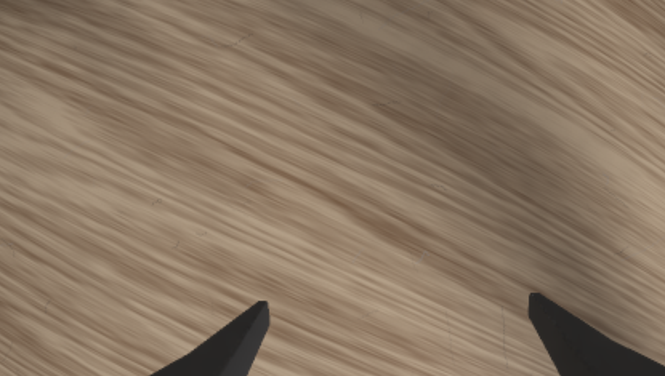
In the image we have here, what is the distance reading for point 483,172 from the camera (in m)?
0.231

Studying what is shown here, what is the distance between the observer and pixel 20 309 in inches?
8.66

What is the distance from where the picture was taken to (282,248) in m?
0.226

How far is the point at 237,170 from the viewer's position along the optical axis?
0.751 ft

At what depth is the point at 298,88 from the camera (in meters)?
0.234

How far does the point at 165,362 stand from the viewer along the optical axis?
0.718 feet

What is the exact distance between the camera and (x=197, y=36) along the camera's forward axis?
23.6 centimetres

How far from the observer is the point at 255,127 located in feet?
0.759
